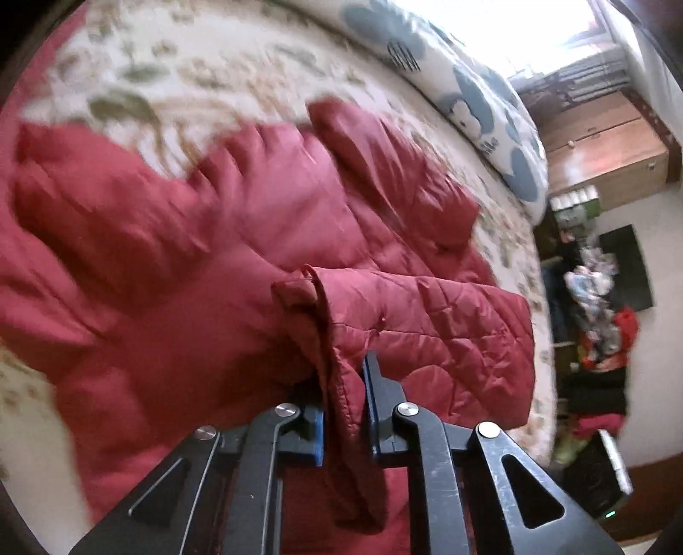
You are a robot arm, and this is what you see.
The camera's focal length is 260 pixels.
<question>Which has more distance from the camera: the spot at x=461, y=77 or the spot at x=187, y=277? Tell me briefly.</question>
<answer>My answer is the spot at x=461, y=77.</answer>
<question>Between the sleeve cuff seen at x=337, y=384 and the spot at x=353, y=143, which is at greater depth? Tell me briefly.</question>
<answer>I think the spot at x=353, y=143.</answer>
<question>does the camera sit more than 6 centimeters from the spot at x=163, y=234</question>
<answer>yes</answer>
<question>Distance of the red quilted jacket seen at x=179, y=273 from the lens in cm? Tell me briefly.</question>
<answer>Somewhere near 10.7 centimeters.</answer>
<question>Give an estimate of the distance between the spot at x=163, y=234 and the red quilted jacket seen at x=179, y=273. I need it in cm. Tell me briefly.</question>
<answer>2.0 centimeters or so.</answer>
